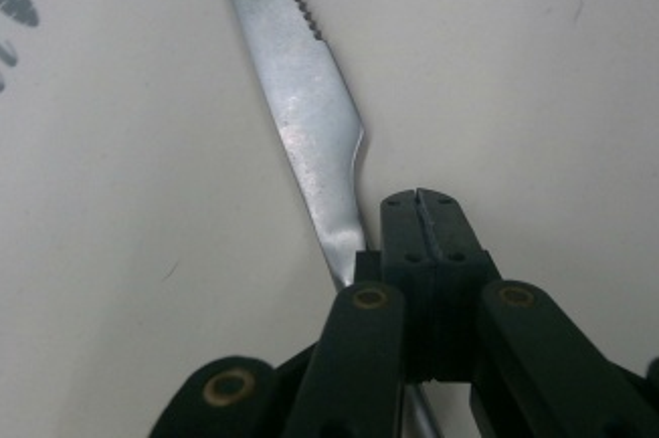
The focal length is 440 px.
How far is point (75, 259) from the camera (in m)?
0.12
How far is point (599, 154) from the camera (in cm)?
11.5
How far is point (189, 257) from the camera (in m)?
0.11
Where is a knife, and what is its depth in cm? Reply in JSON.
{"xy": [310, 101], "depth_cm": 11.8}
